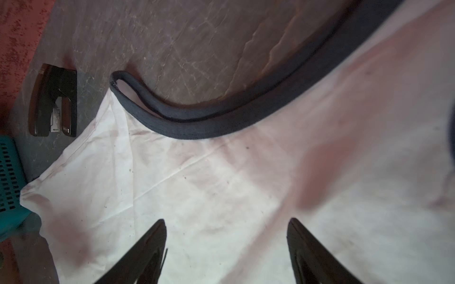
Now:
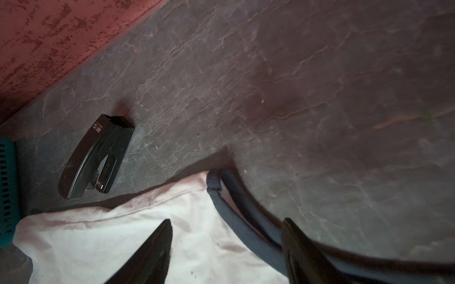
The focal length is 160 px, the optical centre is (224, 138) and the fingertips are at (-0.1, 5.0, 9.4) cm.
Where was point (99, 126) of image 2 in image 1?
[42, 69]
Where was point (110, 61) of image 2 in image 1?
[51, 29]
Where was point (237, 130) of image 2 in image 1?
[133, 29]
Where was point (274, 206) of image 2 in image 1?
[166, 72]
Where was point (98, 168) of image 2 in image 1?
[55, 109]
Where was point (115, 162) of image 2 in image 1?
[70, 106]
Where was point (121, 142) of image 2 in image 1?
[67, 83]
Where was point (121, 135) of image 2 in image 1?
[64, 75]
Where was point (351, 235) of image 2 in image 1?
[211, 62]
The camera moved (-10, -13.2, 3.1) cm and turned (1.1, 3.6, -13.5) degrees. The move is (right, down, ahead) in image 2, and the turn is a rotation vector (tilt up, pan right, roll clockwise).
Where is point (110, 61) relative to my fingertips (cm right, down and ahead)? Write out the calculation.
In image 1: (51, 29)
Lens distortion: small
Without the rotation = (51, 29) rotated by (-1.1, -3.6, 13.5) degrees = (63, -14)
Disparity in y = -14 - 61 = -75 px
Pixels from centre = -14 - 138 = -152 px
Depth = (focal length * move down - pixels from centre * move ahead) / disparity = (160 * (-13.2) - (-152) * 3.1) / (-75) = (-2112 - (-471.2)) / (-75) = -1640.8 / (-75) = 21.9 cm
Right of the camera ~ -15.7 cm
Down from the camera ~ -9.9 cm
From the fingertips = (right, down, depth) - fingertips = (-15.7, -9.9, 21.9) - (-0.1, 5.0, 9.4) = (-15.6, -14.9, 12.5) cm
Would closing now pinch that exact spot? no
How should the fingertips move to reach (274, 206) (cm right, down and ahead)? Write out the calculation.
In image 1: (166, 72)
Lens distortion: small
Without the rotation = (166, 72) rotated by (-1.1, -3.6, 13.5) degrees = (172, 61)
Disparity in y = 61 - 206 = -145 px
Pixels from centre = 61 - 138 = -77 px
Depth = (focal length * move down - pixels from centre * move ahead) / disparity = (160 * (-13.2) - (-77) * 3.1) / (-145) = (-2112 - (-238.7)) / (-145) = -1873.3 / (-145) = 12.9 cm
Right of the camera ~ 4.0 cm
Down from the camera ~ 5.1 cm
From the fingertips = (right, down, depth) - fingertips = (4.0, 5.1, 12.9) - (-0.1, 5.0, 9.4) = (4.1, 0.1, 3.5) cm
Would closing now pinch that exact spot? no
